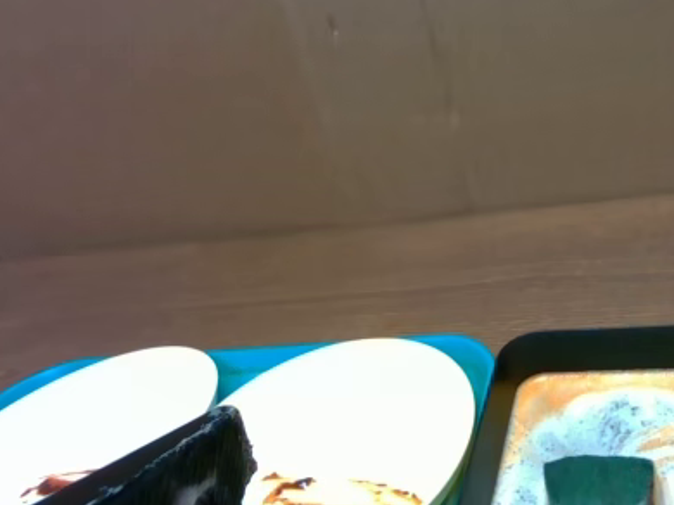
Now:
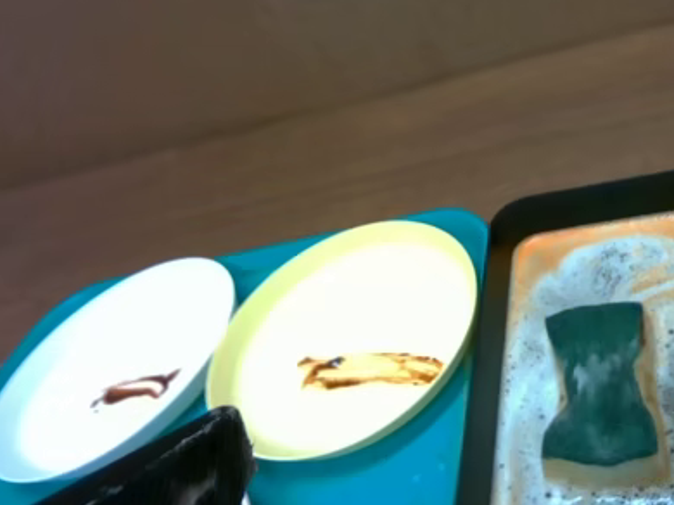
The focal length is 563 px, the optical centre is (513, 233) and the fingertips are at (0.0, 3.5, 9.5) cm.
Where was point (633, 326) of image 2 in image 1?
[642, 486]
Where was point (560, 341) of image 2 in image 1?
[558, 493]
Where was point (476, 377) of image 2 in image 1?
out of view
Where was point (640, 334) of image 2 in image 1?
[649, 497]
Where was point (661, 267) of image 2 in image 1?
out of view
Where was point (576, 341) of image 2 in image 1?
[576, 495]
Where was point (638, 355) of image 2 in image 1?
out of view
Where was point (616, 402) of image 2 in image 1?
out of view
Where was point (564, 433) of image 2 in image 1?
out of view
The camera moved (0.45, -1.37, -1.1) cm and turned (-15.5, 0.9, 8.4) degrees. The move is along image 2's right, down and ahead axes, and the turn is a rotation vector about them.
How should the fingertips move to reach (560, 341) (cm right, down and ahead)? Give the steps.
Same point in image 1: (558, 493)
Lens distortion: small
Corrected for the turn = (558, 493) rotated by (15.5, -0.9, -8.4) degrees = (570, 318)
Shift in y = 318 - 341 = -23 px
Pixels from centre = 318 - 233 = 85 px
Depth = (focal length * move down - pixels from centre * move ahead) / shift = (563 * (-1.37) - 85 * (-1.1)) / (-23) = (-771.31 - (-93.5)) / (-23) = -677.81 / (-23) = 29.5 cm
Right of the camera = (x - centre x) * depth / focal length = (560 - 513) * 29.5 / 563 = 2.5 cm
Down from the camera = (y - centre y) * depth / focal length = (341 - 233) * 29.5 / 563 = 5.7 cm
Offset = (right, down, depth) - fingertips = (2.5, 5.7, 29.5) - (0.0, 3.5, 9.5) = (2.5, 2.2, 20.0) cm
Would closing now pinch that exact spot? no
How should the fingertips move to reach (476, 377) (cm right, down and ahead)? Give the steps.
Same point in image 1: out of view, so can't triangulate
Depth by eye ≈ 30.2 cm
Right of the camera = (x - centre x) * depth / focal length = (476 - 513) * 30.2 / 563 = -2.0 cm
Down from the camera = (y - centre y) * depth / focal length = (377 - 233) * 30.2 / 563 = 7.7 cm
Offset = (right, down, depth) - fingertips = (-2.0, 7.7, 30.2) - (0.0, 3.5, 9.5) = (-2.0, 4.2, 20.7) cm
Would closing now pinch that exact spot? no
